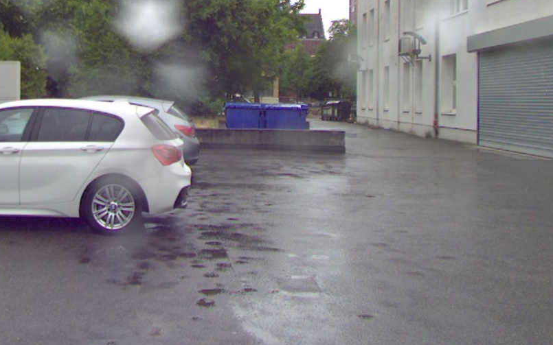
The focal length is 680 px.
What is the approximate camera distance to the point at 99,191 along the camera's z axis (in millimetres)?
7228

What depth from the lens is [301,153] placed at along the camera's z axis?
57.6ft

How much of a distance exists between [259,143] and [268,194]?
23.8 ft

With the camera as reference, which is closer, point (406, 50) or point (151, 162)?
point (151, 162)

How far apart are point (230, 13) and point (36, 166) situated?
2051 cm

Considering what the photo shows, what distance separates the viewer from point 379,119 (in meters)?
39.9

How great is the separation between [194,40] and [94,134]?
768 inches

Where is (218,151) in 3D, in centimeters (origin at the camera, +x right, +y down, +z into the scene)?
(-148, -50, 1738)

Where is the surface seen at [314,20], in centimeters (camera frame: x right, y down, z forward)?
(310, -1219, 5732)

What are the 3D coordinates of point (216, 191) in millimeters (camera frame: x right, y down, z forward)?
(-980, 297, 10982)

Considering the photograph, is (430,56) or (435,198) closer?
(435,198)

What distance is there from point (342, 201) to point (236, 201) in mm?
1582

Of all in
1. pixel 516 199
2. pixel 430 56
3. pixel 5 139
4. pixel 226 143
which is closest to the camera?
pixel 5 139

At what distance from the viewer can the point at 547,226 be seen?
349 inches

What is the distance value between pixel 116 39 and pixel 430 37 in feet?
49.4

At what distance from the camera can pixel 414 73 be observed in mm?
33156

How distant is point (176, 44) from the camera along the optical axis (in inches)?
1017

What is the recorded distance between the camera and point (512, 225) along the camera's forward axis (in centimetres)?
880

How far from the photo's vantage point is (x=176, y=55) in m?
26.2

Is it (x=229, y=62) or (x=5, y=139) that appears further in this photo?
(x=229, y=62)

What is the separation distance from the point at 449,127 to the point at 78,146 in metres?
23.7

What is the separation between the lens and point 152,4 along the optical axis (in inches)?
1035

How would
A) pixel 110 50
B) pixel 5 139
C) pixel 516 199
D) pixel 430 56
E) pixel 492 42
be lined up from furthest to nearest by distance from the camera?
pixel 430 56 > pixel 110 50 > pixel 492 42 > pixel 516 199 > pixel 5 139
